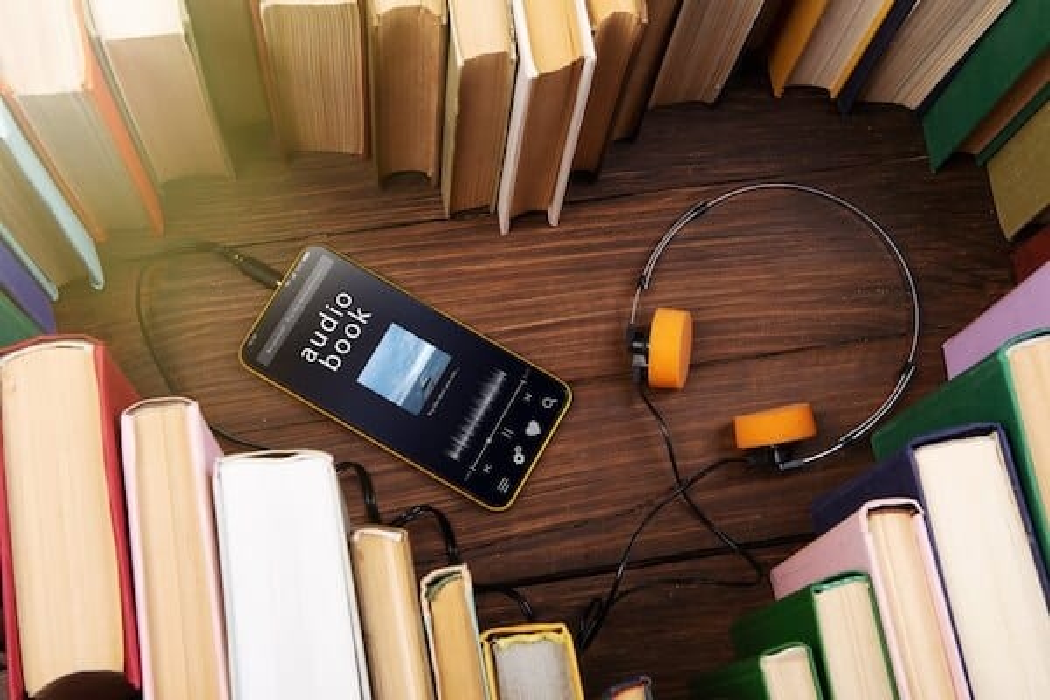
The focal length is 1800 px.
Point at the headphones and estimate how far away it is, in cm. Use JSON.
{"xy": [781, 420], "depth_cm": 86.6}
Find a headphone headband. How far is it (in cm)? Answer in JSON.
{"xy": [884, 242], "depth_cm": 92.2}
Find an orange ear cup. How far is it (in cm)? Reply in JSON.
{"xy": [669, 349], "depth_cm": 86.5}
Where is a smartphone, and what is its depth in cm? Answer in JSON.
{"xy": [405, 378], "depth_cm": 87.2}
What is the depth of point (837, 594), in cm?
71.5
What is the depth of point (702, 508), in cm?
88.1
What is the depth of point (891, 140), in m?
0.939
